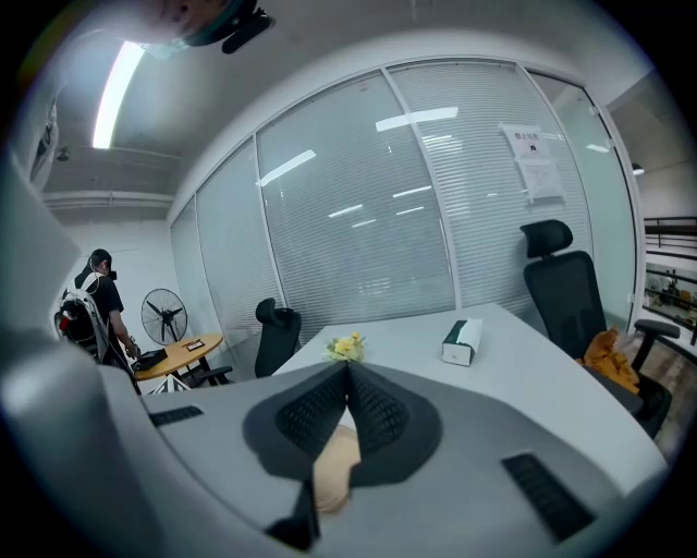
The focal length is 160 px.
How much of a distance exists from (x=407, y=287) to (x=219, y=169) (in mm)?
1987

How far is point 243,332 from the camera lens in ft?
4.41

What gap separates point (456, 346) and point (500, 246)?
0.66 metres

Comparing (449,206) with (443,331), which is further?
(449,206)

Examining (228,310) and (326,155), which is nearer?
(326,155)

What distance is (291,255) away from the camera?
104.1 centimetres

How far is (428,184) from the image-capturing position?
28.91 inches

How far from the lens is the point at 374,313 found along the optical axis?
3.059 ft

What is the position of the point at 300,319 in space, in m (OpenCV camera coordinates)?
(-0.281, 0.225, 0.877)

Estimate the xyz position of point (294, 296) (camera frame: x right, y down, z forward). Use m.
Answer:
(-0.382, 0.120, 1.083)

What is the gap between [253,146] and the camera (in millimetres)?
1017

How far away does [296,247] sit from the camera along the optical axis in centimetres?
102.0

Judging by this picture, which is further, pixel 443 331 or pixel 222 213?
pixel 222 213

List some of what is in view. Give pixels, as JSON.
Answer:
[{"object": "tray", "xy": [333, 475]}, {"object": "person", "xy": [102, 293]}]

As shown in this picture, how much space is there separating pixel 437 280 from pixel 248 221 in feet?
4.48

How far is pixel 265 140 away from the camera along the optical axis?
0.98 meters

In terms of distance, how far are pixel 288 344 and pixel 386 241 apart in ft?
2.63

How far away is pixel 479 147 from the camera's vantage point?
0.60m
